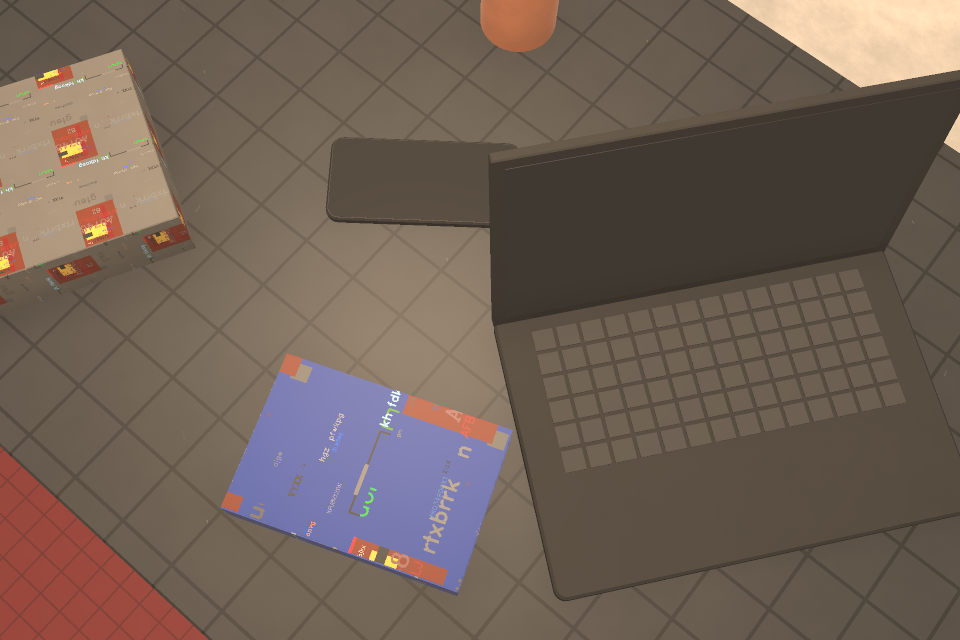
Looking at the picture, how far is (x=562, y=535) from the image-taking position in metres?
0.741

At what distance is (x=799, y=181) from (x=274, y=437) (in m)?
0.410

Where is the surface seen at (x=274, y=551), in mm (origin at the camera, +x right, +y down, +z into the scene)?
(-147, 166, 744)

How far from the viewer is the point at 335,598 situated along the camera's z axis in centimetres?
73.4

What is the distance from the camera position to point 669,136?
644 millimetres

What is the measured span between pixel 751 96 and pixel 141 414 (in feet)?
1.836

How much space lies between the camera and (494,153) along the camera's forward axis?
0.632 meters

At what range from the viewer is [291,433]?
74.6cm

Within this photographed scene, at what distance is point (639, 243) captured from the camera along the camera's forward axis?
29.07 inches

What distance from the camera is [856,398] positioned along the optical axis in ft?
2.559

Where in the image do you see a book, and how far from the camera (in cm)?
(369, 473), 73.7 cm

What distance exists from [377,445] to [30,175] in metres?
0.332

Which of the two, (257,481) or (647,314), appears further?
(647,314)

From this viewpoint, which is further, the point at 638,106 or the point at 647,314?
the point at 638,106

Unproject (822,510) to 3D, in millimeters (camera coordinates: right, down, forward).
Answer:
(247, 138, 751)

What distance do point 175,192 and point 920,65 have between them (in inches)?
33.64

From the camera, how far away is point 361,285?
0.816 metres

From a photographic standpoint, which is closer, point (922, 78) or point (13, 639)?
point (922, 78)
